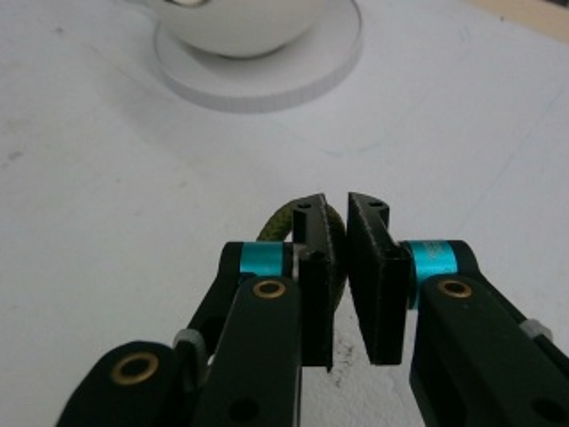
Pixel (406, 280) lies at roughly eight centimetres from the camera.
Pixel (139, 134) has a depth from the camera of twenty-seven centimetres.
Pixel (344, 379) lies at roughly eighteen centimetres from the camera.
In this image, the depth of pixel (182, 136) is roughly twenty-seven centimetres.
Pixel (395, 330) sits eight centimetres from the camera.
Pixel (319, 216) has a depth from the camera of ten centimetres.
